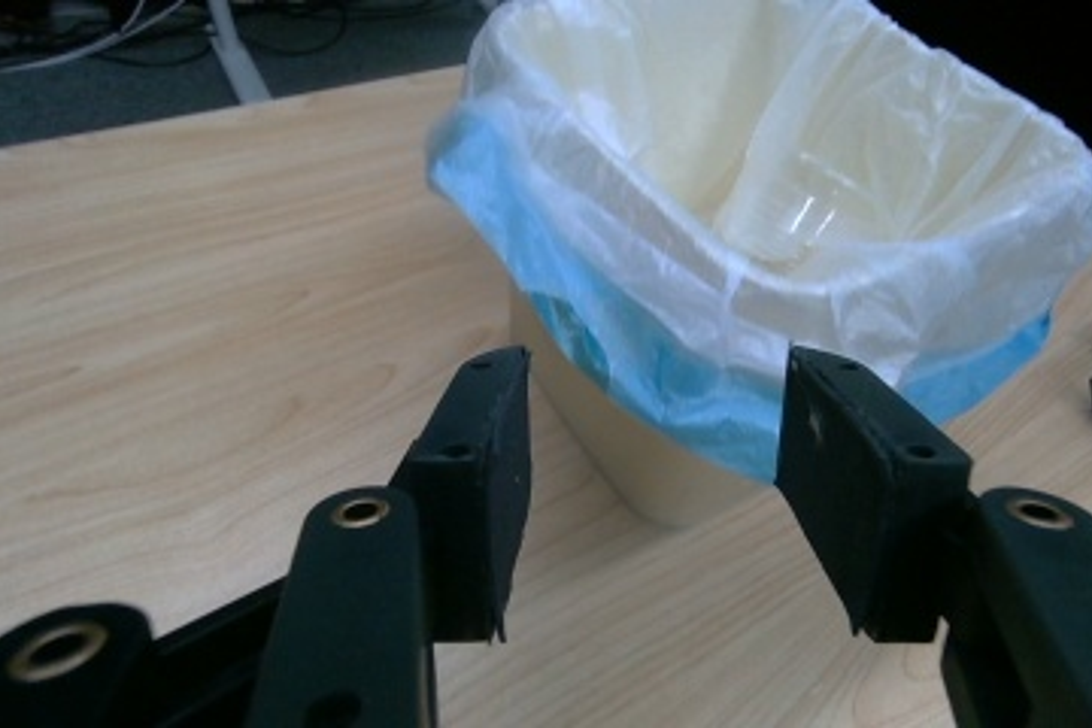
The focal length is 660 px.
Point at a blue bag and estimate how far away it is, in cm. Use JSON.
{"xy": [708, 401], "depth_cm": 15.9}
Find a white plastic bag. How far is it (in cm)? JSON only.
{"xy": [799, 183], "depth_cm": 30.5}
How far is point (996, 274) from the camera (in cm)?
18.6
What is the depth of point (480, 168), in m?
0.165
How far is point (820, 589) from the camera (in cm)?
26.1
